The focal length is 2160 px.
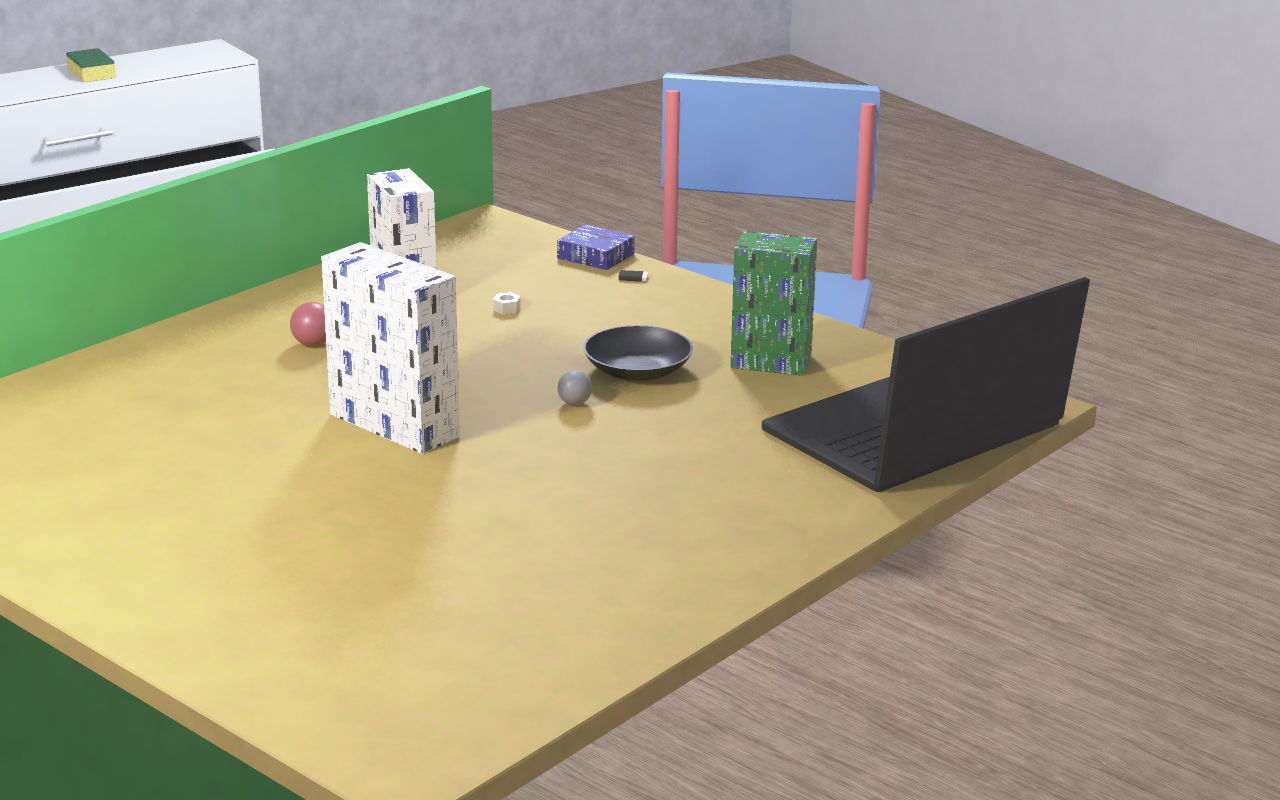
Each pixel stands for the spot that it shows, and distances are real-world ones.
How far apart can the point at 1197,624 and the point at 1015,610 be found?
1.092 ft

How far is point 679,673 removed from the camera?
2097 millimetres

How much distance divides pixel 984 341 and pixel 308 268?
3.404 ft

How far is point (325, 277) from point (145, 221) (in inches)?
15.14

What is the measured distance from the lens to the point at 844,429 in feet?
8.31

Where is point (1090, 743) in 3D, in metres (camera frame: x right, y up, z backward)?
(0.759, -0.579, -3.639)

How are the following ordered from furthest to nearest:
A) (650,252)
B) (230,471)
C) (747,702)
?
(650,252), (747,702), (230,471)

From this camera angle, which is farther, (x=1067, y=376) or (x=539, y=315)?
(x=539, y=315)

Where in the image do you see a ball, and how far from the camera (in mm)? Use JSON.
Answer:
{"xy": [574, 387], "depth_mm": 2587}

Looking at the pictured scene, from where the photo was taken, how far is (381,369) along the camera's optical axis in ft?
8.16

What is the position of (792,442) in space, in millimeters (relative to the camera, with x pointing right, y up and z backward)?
(178, -49, -2514)

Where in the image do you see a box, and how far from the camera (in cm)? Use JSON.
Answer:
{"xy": [773, 302], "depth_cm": 266.4}

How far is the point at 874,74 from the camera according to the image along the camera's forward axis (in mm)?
6978

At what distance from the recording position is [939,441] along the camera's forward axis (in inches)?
96.14

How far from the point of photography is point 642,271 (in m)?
2.98

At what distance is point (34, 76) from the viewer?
4.30 metres

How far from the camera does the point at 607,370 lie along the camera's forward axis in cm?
265.2

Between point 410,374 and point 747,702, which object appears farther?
point 747,702

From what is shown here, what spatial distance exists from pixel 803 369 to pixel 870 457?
0.838 feet
